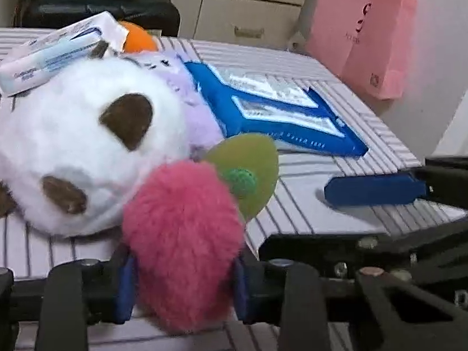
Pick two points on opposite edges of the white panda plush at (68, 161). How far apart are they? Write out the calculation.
Actual size ≈ 7.8 cm
Opposite edges: (19, 209), (157, 76)
Size in pixels = √((157 − 19)² + (209 − 76)²) = 192 px
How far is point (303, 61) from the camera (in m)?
0.430
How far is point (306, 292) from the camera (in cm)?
9.0
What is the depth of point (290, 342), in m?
0.068
